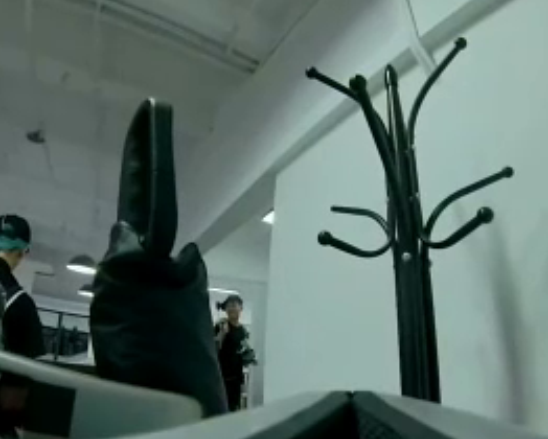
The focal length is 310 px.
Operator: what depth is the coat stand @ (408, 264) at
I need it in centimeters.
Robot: Roughly 43.0 centimeters
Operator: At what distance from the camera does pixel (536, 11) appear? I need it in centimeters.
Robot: Roughly 58.3 centimeters
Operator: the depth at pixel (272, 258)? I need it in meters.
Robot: Roughly 1.621 meters
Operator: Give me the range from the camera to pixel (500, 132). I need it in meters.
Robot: Roughly 0.636 meters
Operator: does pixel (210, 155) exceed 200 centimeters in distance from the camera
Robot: Yes
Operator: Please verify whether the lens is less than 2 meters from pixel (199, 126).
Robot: No
